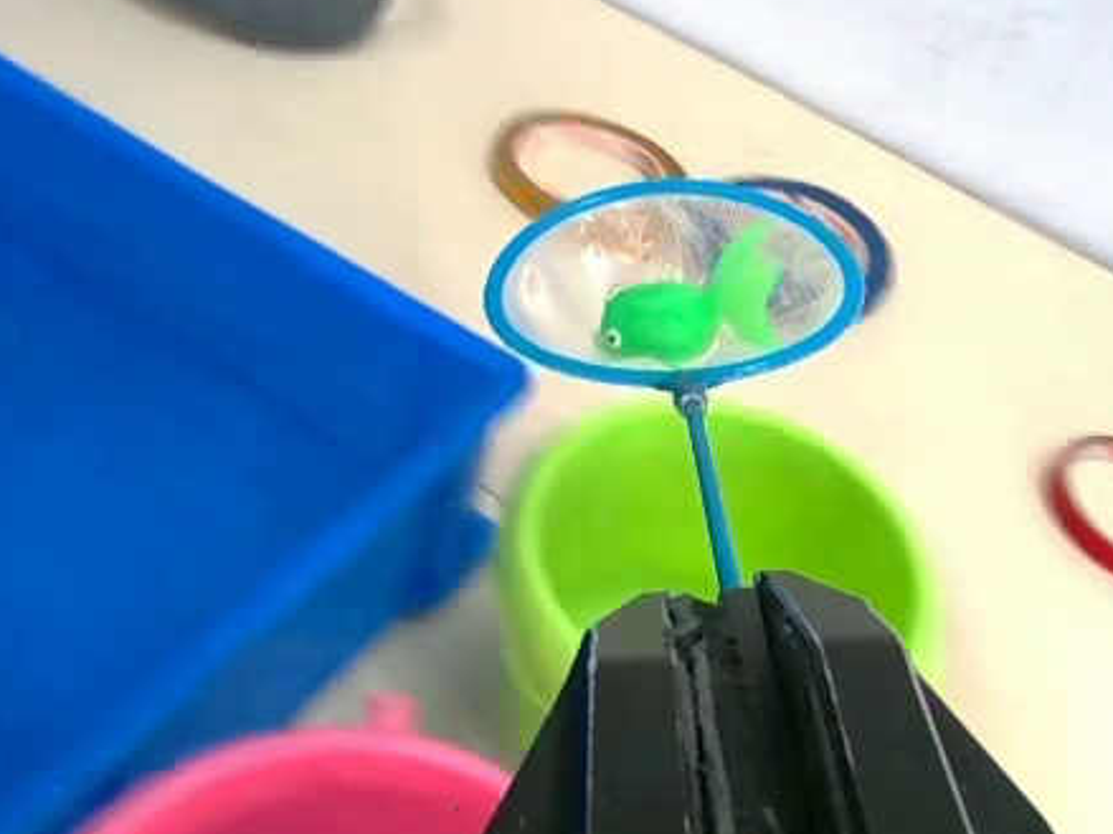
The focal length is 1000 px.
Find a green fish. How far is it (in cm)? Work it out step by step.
Pixel: (665, 320)
Endpoints: (616, 356), (779, 280)
Size in pixels = √((779 − 616)² + (356 − 280)²) = 180 px
Physical size ≈ 3.6 cm
Distance = focal length × physical size ÷ size in pixels = 1000 × 3.6 ÷ 180 = 20.0 cm
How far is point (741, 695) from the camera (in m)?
0.075
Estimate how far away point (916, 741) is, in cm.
6.6
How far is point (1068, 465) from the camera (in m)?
0.471
